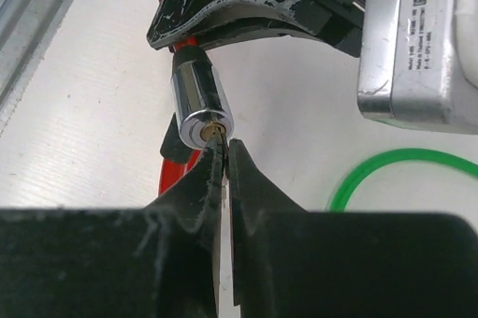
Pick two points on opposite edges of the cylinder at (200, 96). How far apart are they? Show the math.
Real span: about 2.3 cm
Edges: (175, 100), (223, 93)
Span in the image = sqrt((223 - 175)^2 + (100 - 93)^2) = 49 px
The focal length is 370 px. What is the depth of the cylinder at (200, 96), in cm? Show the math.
Distance from the camera = focal length * real span / span in the image = 370 * 2.3 / 49 = 17.4 cm
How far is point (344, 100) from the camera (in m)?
0.377
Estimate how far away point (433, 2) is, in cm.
8.5
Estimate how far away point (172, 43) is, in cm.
20.4
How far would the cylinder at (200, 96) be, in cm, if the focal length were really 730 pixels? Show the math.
Distance from the camera = focal length * real span / span in the image = 730 * 2.3 / 49 = 34.3 cm
